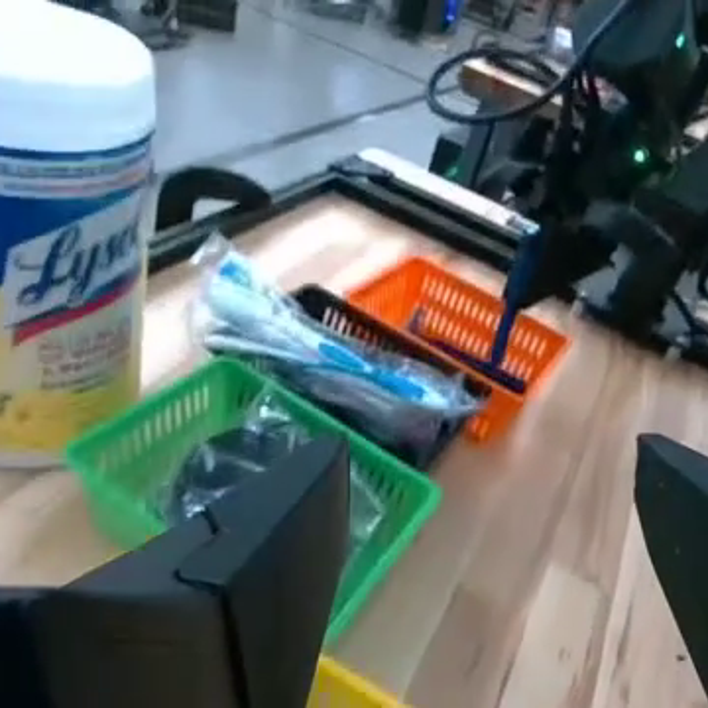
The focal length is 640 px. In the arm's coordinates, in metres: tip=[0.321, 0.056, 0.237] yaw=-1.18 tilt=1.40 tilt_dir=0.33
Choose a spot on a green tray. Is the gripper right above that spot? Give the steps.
Green tray: pixel (124, 459)
Where the gripper would land: below the image
Offset right in the image ≈ -0.114 m
Offset up in the image ≈ 0.169 m
Image right, in the arm's axes = (cos(yaw), sin(yaw)) = (cos(-1.18), sin(-1.18)) = (0.381, -0.925)
Image up, in the arm's axes = (-sin(yaw), cos(yaw)) = (0.925, 0.381)
Move = offset right * image right + offset up * image up = -0.114 * (0.381, -0.925) + 0.169 * (0.925, 0.381) = (0.113, 0.170) m
Goal = tip + move = (0.321, 0.056) + (0.113, 0.170) = (0.434, 0.226) m
Distance to move = sqrt(0.113^2 + 0.170^2) = 0.204 m
Lined up (within 0.02 m)? 0.204 >= 0.02, so no
